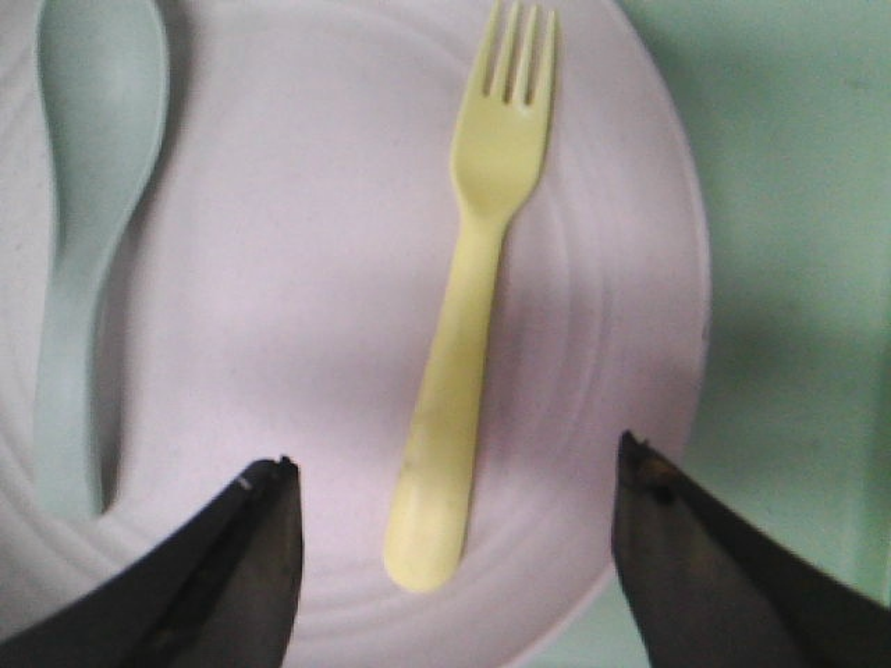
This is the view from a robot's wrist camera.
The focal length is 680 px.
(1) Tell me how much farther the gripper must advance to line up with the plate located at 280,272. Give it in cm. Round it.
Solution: 10 centimetres
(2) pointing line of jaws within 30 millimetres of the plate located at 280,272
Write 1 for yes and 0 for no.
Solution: 0
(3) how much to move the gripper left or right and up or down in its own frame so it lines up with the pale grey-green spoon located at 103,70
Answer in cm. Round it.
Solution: Left by 10 centimetres and up by 7 centimetres
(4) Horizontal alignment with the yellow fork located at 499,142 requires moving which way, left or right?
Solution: Right
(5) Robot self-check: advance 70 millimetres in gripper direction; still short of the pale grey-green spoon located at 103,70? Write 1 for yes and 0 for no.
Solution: 1
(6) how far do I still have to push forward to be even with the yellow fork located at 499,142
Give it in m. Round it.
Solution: 0.10 metres
